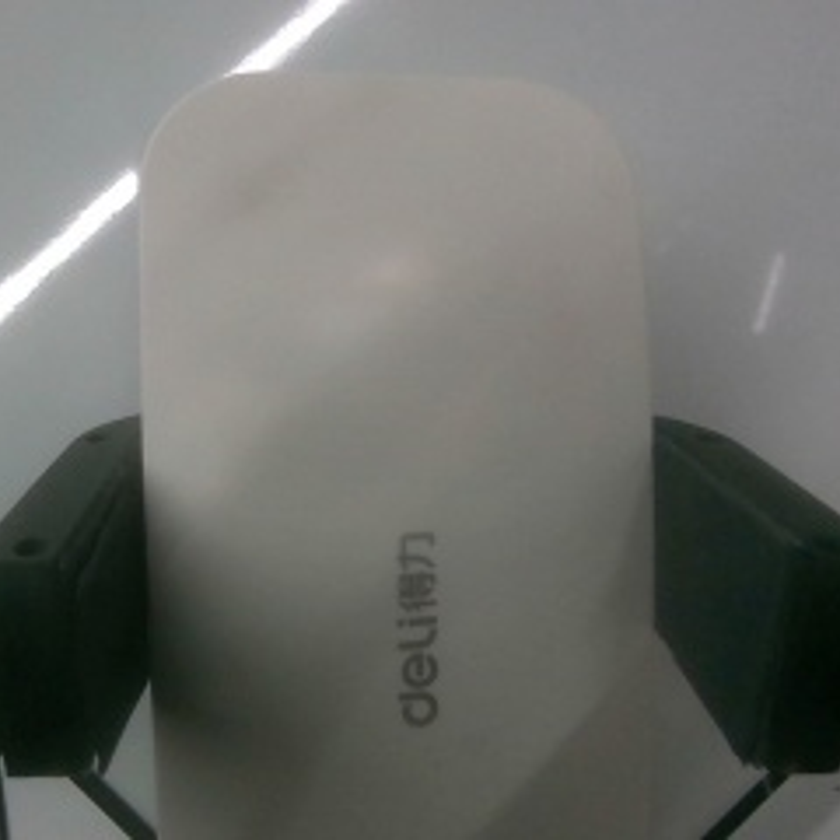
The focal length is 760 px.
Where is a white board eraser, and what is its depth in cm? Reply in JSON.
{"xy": [397, 411], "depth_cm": 9.0}
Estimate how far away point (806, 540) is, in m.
0.068
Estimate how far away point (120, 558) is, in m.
0.081
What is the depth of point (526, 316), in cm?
9.3
